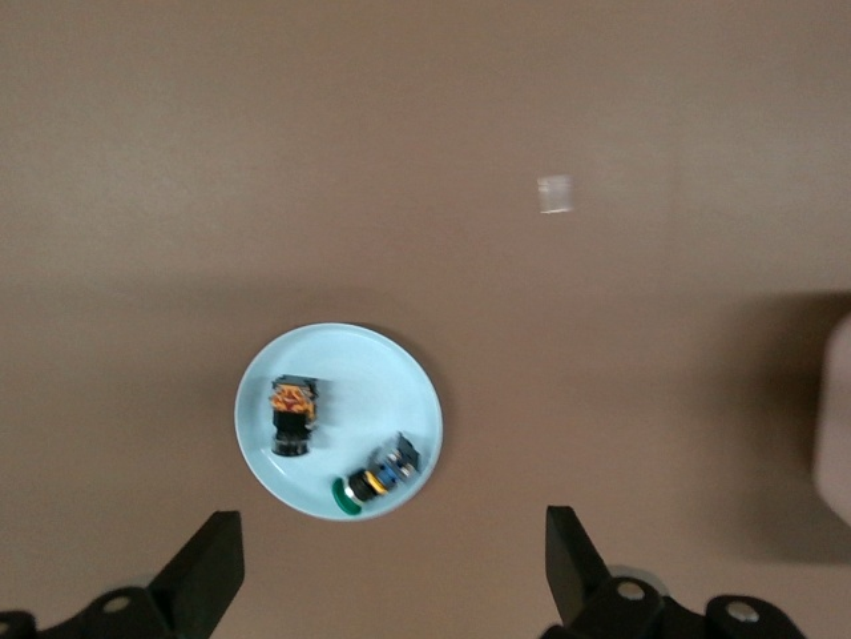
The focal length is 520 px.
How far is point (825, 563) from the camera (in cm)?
47.7
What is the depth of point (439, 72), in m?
0.415
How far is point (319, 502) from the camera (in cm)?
48.1
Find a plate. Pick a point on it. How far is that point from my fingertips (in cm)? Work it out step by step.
Where the fingertips would meet: at (397, 520), depth ≈ 16.4 cm
Plate: at (376, 393), depth ≈ 46.9 cm
Forward = object depth - fingertip depth = 46.9 - 16.4 = 30.5 cm
Right of the fingertips ≈ -3.8 cm
Down from the fingertips ≈ 0.0 cm
Total distance = √(forward² + right² + down²) = √(30.5² + (-3.8)² + 0.0²) = 30.7 cm
